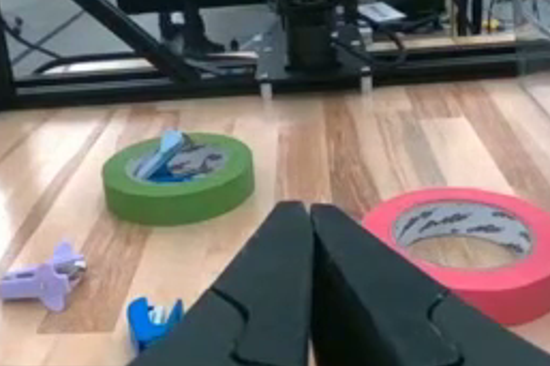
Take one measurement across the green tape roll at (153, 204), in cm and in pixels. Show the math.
True size ≈ 11.0 cm
Opposite edges: (106, 191), (250, 169)
Size in the image = √((250 - 106)² + (191 - 169)²) = 146 px
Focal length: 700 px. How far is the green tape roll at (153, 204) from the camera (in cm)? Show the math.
Distance = focal length × true size / size in the image = 700 × 11.0 / 146 = 52.7 cm
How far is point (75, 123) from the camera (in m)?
0.732
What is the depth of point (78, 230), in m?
0.511
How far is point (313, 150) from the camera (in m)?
0.608
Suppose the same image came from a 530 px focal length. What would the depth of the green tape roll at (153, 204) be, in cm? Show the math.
Distance = focal length × true size / size in the image = 530 × 11.0 / 146 = 39.9 cm
